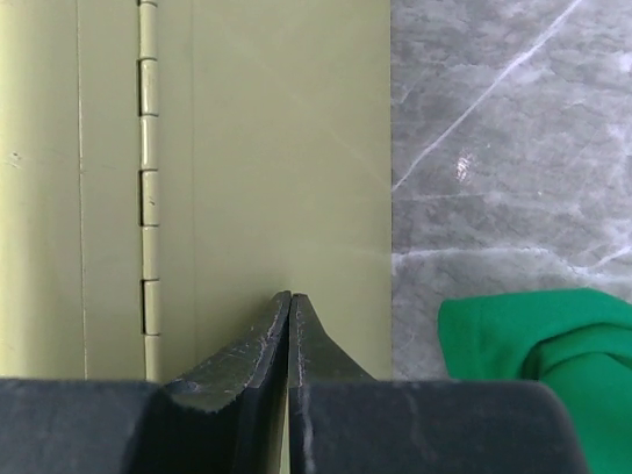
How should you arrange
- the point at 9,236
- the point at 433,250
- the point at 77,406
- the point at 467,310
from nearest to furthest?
the point at 77,406 → the point at 9,236 → the point at 467,310 → the point at 433,250

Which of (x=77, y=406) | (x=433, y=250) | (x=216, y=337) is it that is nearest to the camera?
(x=77, y=406)

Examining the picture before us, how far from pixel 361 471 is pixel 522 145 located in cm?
22.7

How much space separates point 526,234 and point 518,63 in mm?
84

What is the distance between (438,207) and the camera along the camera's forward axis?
0.803 feet

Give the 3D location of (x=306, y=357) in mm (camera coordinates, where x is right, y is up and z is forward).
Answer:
(-2, -24, 90)

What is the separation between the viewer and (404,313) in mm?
254

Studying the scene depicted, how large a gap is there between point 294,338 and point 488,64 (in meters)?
0.19

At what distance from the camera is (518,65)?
0.23m

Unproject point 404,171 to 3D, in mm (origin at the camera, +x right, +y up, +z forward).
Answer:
(49, 36, 253)

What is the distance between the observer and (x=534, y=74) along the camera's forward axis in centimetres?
22.2

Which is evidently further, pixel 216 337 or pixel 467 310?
pixel 467 310

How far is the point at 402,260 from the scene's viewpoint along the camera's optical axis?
25.4 centimetres

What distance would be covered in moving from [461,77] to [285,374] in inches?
8.13

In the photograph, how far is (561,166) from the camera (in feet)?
0.71

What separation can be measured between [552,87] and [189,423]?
0.766 feet

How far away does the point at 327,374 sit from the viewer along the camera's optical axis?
8.1 cm

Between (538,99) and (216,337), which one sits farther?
(538,99)

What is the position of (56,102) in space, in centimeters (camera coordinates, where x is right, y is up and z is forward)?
(-5.5, 2.8, 9.5)

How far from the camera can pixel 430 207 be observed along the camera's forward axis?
0.809 ft

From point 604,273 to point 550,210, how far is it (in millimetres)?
37

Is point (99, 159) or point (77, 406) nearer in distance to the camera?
point (77, 406)

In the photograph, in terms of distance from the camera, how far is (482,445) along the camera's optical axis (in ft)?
0.10
